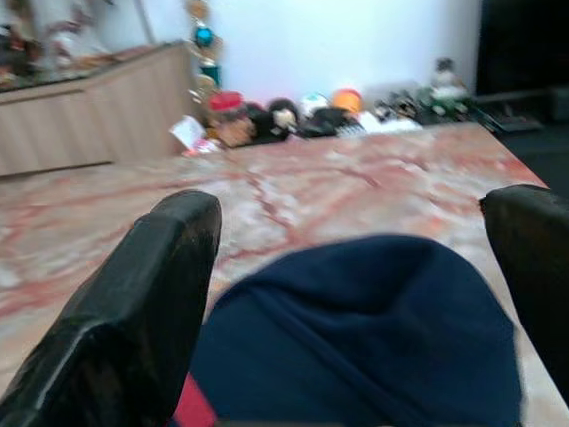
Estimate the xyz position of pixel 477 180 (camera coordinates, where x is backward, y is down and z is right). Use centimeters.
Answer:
(-50.4, -4.2, 24.5)

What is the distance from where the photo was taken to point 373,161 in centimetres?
62.9

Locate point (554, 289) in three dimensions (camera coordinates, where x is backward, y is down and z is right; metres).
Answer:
(-0.074, 0.014, 0.051)

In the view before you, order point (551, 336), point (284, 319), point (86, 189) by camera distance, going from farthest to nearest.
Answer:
point (86, 189) > point (284, 319) > point (551, 336)

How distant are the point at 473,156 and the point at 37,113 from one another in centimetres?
85.9

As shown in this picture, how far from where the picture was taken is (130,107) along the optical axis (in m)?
0.992

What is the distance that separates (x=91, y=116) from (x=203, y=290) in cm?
89.3

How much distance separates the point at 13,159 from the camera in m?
0.918

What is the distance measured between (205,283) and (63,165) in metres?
0.958

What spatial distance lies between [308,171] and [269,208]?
137mm

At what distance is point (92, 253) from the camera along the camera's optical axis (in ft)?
1.587

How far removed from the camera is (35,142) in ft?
2.930

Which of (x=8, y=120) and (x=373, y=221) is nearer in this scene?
(x=373, y=221)

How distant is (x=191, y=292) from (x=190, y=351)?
0.011 metres

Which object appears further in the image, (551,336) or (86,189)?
(86,189)

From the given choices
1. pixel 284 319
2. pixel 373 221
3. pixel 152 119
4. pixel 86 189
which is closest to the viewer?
pixel 284 319

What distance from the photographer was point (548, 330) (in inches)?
3.04

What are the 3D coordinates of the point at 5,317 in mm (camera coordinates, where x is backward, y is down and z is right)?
(-392, 100, -268)

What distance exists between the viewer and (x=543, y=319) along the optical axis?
0.259 feet

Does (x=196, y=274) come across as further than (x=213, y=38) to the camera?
No

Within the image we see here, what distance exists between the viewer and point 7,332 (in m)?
0.368

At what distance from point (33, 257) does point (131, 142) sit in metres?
0.529

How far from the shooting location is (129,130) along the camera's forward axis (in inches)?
38.50
